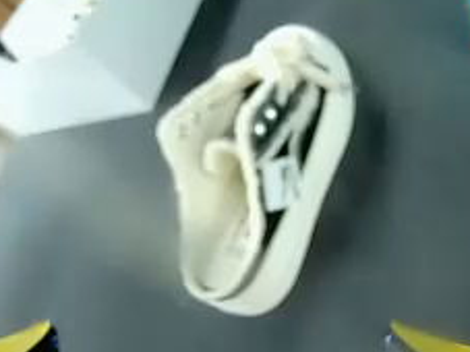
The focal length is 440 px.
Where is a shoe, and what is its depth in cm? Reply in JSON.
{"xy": [255, 164], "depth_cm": 29.4}
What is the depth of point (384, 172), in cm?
32.4
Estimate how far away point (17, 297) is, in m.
0.529
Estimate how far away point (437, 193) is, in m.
0.290
